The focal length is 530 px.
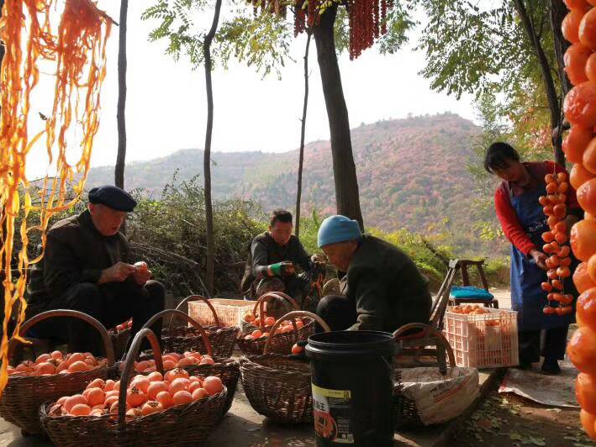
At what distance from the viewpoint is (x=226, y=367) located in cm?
307

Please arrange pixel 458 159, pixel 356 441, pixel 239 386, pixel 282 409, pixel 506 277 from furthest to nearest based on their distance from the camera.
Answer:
pixel 458 159, pixel 506 277, pixel 239 386, pixel 282 409, pixel 356 441

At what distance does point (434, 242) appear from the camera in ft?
50.6

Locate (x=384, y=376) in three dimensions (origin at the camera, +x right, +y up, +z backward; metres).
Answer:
(0.40, -0.71, -2.47)

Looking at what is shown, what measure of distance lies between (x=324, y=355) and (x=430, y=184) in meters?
51.9

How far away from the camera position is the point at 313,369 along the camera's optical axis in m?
2.54

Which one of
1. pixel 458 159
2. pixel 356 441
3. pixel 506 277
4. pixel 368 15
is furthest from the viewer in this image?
pixel 458 159

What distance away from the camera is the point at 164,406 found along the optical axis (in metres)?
2.46

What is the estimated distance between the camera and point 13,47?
1802 mm

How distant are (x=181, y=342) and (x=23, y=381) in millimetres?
1492

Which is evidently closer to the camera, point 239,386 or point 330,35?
point 239,386

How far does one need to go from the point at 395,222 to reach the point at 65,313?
144 feet

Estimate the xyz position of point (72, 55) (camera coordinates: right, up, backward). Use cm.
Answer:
(-83, 62, -197)

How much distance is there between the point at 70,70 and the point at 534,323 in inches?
157

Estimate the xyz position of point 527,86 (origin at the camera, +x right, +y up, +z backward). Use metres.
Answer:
(4.77, 2.84, -10.99)

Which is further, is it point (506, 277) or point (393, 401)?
point (506, 277)

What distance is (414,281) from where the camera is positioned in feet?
11.6

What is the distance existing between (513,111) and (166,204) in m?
7.71

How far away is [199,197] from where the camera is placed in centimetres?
953

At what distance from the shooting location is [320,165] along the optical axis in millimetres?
66020

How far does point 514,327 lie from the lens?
4.37 metres

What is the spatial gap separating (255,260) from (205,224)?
351 centimetres

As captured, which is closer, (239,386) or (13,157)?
(13,157)
